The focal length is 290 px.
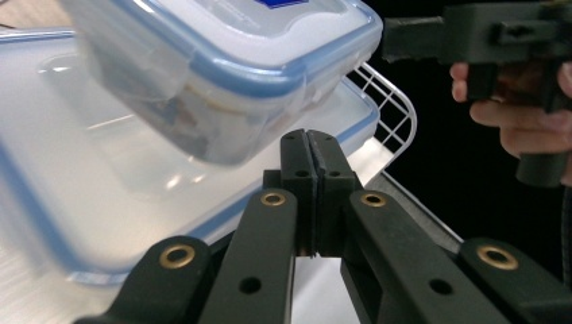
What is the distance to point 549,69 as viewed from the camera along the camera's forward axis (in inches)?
6.25

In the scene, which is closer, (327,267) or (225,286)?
(225,286)

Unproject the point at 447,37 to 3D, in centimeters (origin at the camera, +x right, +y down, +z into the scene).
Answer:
(7.2, -5.6, 13.0)

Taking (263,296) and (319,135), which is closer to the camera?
(263,296)

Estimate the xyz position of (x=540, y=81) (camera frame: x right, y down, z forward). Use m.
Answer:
(0.157, -0.050, 0.179)

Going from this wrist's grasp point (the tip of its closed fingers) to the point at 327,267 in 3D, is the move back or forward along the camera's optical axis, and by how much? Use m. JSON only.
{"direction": "forward", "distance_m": 0.312}

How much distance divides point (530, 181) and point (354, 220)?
7.38 inches

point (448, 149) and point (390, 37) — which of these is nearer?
point (390, 37)

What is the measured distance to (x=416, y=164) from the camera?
1272 mm

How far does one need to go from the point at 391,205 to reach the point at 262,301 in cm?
4.3

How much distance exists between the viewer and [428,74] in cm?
109.2

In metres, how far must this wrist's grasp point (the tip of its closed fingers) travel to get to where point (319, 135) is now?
0.021

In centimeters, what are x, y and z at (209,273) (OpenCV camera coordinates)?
(-1.6, 2.3, 6.1)

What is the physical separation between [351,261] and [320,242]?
0.011m

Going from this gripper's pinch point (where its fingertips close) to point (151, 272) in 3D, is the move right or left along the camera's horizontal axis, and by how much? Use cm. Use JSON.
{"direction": "left", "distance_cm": 3.1}

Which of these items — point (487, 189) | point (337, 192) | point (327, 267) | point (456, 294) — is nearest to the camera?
point (456, 294)

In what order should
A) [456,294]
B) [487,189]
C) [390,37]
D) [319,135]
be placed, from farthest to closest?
[487,189] > [390,37] > [319,135] > [456,294]

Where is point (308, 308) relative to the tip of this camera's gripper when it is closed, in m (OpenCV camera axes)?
(0.024, 0.191, 0.265)

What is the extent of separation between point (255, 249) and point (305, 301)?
35.6 centimetres

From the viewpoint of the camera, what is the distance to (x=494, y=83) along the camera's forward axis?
185 mm

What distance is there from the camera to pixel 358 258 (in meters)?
0.081

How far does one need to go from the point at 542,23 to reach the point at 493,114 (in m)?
0.080

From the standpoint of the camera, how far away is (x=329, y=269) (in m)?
0.420

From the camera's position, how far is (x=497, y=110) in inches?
7.58

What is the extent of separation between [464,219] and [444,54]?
1.357 m

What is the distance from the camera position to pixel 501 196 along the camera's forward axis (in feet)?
3.732

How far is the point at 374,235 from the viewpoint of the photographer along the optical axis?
0.213 feet
